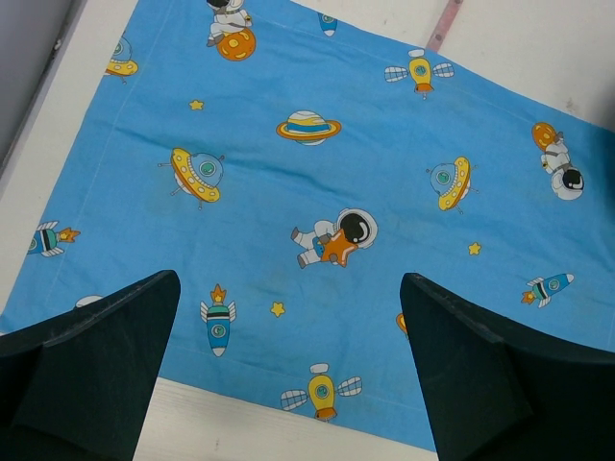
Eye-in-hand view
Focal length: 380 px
What distance is pixel (222, 264) from the camera at (cm)? Answer in a sentence.
The scene depth at pixel (222, 264) is 31.7 cm.
What distance is pixel (103, 240) from the camera at (cm)? Answer in a sentence.
The scene depth at pixel (103, 240) is 30.8 cm.
What distance is pixel (246, 101) from the camera at (cm)? Answer in a sentence.
The scene depth at pixel (246, 101) is 33.5 cm.
What distance is pixel (452, 446) from the camera at (cm)? Answer in a sentence.
The scene depth at pixel (452, 446) is 9.9 cm.
What distance is pixel (106, 89) from the camera at (cm)? Answer in a sentence.
The scene depth at pixel (106, 89) is 32.2 cm.
What distance is pixel (258, 21) from the camera at (cm)? Answer in a sentence.
The scene depth at pixel (258, 21) is 34.7 cm.
What's the z-distance of pixel (531, 368) from the camera (cm)? Answer in a sentence.
Seen from the camera, pixel (531, 368) lies at a depth of 6.5 cm.
